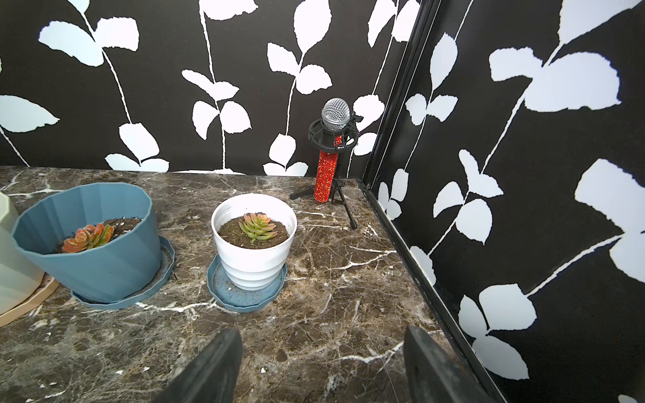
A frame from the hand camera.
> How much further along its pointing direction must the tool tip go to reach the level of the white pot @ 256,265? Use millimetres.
About 197 mm
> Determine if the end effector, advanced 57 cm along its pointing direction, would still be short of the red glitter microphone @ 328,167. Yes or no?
No
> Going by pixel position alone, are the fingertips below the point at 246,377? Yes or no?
No
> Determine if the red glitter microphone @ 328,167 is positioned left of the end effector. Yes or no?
No
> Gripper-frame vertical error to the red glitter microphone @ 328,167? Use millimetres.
Down 60 mm
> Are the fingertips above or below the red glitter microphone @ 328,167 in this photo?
Below
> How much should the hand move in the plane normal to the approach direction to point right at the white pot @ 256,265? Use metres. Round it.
Left 0.09 m and down 0.13 m
